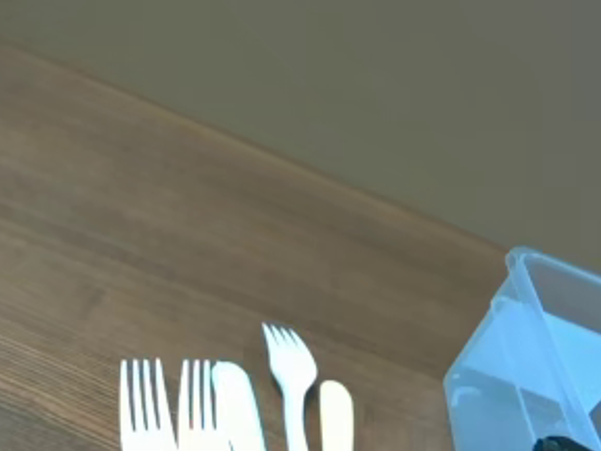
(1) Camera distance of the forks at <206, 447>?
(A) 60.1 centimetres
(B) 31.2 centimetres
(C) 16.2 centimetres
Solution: (B)
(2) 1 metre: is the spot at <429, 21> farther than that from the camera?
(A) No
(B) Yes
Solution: (A)
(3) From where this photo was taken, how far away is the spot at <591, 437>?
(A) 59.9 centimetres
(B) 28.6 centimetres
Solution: (B)
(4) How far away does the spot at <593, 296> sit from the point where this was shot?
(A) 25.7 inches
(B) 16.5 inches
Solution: (B)
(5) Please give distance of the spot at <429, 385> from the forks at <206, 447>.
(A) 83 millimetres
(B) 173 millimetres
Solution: (B)
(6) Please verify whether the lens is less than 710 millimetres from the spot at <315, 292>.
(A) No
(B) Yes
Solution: (B)
